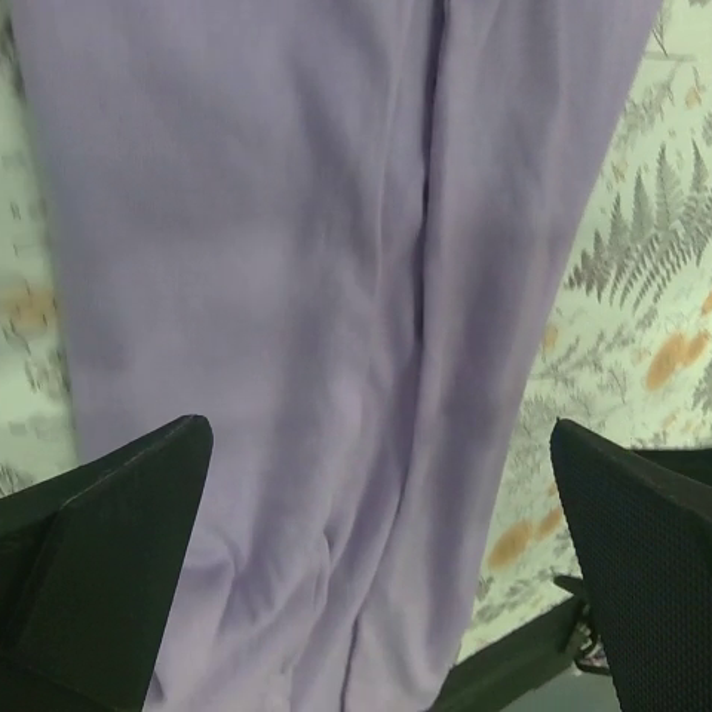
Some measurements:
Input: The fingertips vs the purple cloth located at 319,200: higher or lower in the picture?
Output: lower
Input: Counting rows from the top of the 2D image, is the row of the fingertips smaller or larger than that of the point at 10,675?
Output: smaller
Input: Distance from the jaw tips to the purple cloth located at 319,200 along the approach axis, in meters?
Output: 0.082 meters
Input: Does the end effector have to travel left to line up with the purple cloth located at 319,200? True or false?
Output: true
